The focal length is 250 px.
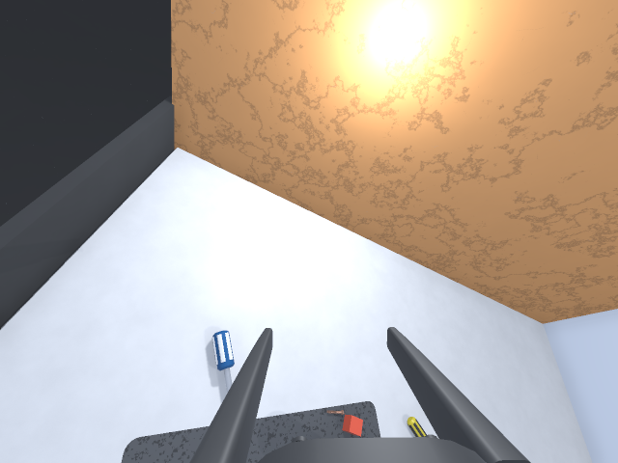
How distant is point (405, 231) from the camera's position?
2.107 feet

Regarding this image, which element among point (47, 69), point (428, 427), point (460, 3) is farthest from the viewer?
point (47, 69)

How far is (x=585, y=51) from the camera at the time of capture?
321mm

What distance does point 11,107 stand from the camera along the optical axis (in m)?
1.193

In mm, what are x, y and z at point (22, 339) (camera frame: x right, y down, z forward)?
(-376, 141, 333)

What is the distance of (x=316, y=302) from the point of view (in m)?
0.534

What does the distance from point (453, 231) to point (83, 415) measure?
728 mm

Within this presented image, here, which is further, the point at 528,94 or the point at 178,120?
the point at 178,120

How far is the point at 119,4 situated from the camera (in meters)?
1.928

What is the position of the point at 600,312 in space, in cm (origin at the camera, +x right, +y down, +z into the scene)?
(82.4, 22.8, 71.7)

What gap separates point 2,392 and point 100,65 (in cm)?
195.8

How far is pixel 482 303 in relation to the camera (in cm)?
75.7

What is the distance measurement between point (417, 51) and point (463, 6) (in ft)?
0.207

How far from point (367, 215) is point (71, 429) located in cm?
60.8

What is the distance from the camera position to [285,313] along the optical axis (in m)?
0.495

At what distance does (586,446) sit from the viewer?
0.637 metres

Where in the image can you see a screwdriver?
(224, 354)

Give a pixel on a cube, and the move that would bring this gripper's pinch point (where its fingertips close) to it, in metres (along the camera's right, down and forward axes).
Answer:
[352, 424], offset (0.059, 0.253, 0.257)

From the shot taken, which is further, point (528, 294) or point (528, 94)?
point (528, 294)
